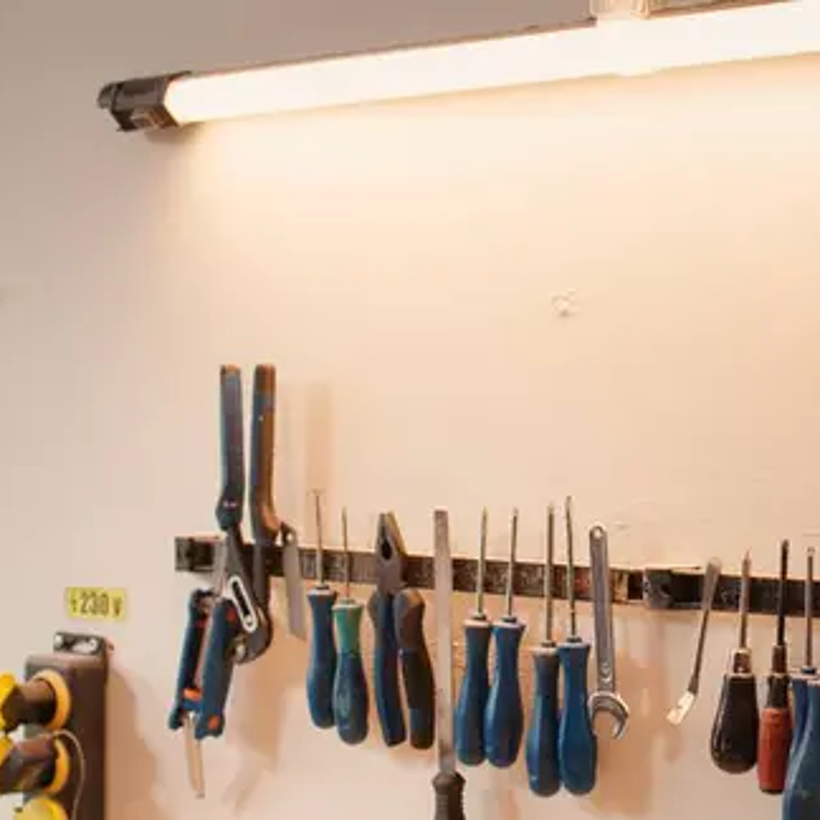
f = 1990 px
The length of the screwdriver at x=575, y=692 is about twenty-two centimetres.
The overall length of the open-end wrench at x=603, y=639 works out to sixteen centimetres.
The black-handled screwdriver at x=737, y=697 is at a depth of one hundred forty-one centimetres.
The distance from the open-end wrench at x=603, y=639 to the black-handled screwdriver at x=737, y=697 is twelve centimetres.
